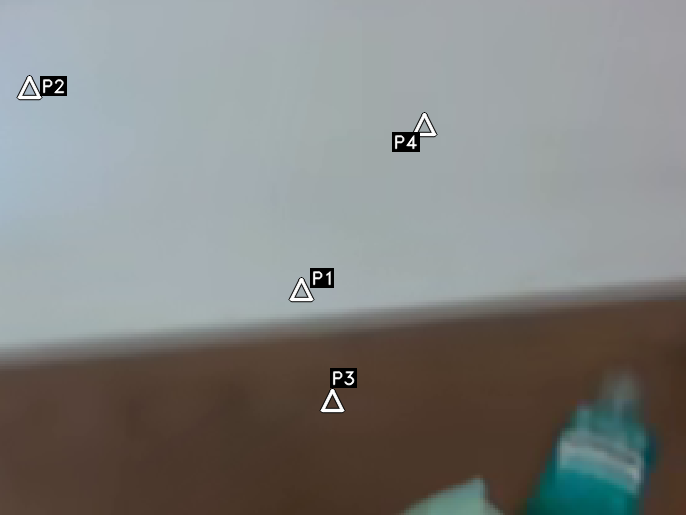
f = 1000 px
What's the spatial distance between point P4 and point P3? Roughly 24 cm in a straight line.
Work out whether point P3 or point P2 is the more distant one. Probably point P3.
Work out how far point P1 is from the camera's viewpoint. Looks like 91 cm.
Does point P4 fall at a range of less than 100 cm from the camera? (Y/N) Y.
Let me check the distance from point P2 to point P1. Close to 31 cm.
